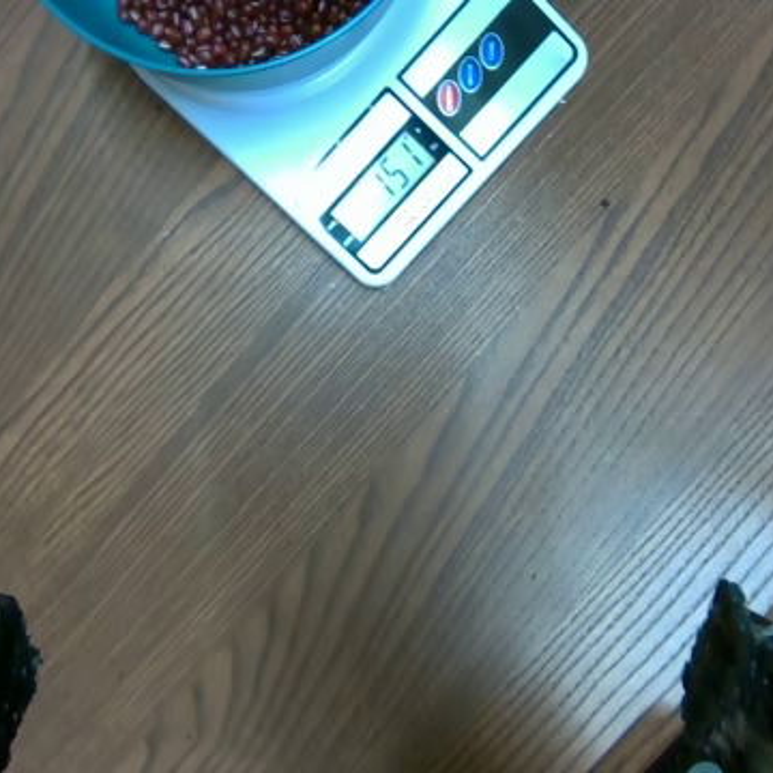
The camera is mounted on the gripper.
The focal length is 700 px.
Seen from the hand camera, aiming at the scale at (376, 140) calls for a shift up.
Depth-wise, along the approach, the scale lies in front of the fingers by 0.27 m.
